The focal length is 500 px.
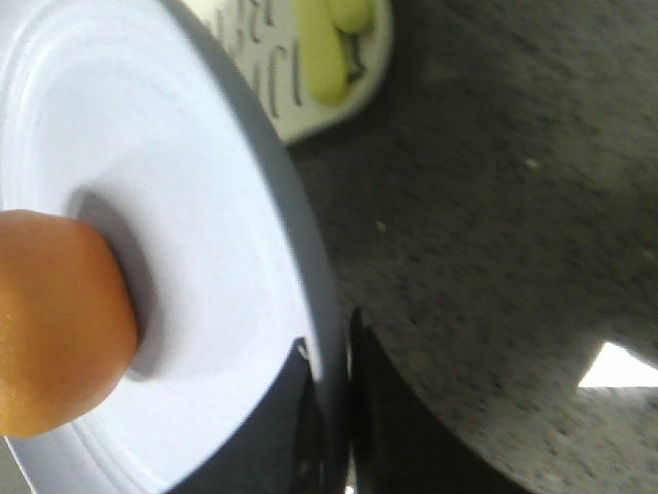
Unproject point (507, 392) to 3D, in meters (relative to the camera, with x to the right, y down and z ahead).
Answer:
(0.065, 0.056, 0.182)

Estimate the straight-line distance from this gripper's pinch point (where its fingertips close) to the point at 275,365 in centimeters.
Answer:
2.3

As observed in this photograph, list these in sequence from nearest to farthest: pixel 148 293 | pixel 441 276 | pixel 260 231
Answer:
pixel 260 231 → pixel 148 293 → pixel 441 276

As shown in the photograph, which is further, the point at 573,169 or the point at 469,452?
the point at 573,169

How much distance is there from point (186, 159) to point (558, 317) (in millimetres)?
128

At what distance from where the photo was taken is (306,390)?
88mm

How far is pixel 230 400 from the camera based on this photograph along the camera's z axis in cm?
14.8

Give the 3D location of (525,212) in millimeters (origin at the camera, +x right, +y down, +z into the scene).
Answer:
(68, -8, 173)

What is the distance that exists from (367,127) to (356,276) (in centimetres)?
6.5

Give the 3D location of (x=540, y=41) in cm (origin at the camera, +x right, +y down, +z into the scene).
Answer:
(6.9, -6.2, 16.5)

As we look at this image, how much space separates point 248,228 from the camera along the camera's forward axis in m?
0.130

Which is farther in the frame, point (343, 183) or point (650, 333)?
point (343, 183)

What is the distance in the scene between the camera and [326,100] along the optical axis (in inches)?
8.52

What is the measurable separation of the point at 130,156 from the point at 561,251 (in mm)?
140

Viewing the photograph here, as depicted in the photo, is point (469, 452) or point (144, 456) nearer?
point (469, 452)

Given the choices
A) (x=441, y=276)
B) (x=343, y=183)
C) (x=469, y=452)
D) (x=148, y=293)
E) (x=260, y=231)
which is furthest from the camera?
(x=343, y=183)

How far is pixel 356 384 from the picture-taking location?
0.093 meters

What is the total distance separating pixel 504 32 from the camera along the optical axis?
17.3 cm

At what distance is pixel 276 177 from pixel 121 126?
87 millimetres

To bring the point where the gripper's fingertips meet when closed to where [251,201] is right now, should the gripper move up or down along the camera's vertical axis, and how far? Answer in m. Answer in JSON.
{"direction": "up", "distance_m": 0.040}

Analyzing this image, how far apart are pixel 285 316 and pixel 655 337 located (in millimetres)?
109

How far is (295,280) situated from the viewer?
0.280 feet

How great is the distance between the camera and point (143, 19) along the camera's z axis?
0.422ft

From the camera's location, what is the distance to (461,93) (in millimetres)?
186

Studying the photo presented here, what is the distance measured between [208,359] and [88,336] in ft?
0.120

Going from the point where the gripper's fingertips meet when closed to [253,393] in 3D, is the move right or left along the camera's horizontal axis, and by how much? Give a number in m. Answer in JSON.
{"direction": "left", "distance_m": 0.023}

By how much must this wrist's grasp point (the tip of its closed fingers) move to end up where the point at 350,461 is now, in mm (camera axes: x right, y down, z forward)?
(1, 8, -27)
